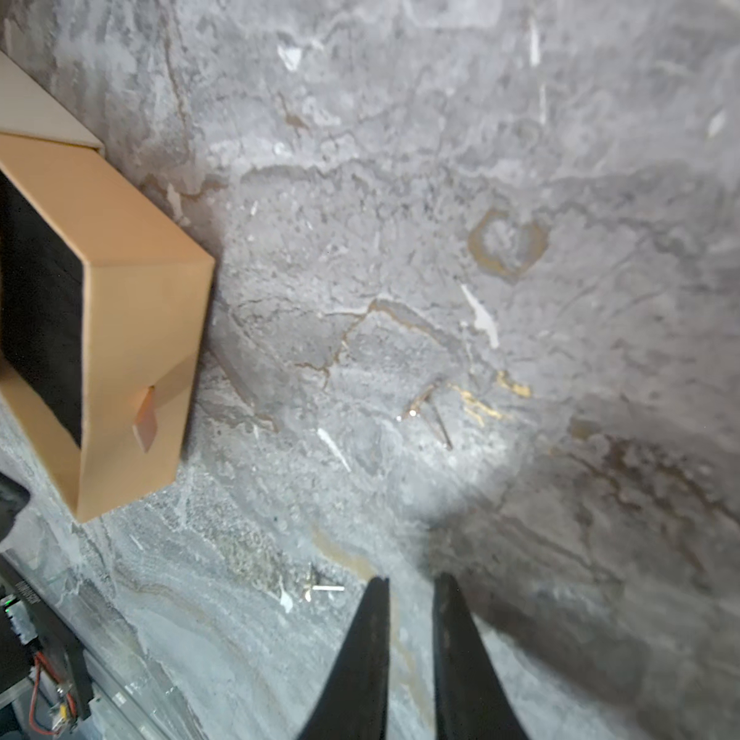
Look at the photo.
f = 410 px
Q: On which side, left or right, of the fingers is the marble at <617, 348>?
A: Right, judging by the image.
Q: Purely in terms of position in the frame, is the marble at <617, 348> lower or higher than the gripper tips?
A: The marble at <617, 348> is higher in the frame.
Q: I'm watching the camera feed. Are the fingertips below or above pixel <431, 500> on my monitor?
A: The fingertips appear below pixel <431, 500> in the photo.
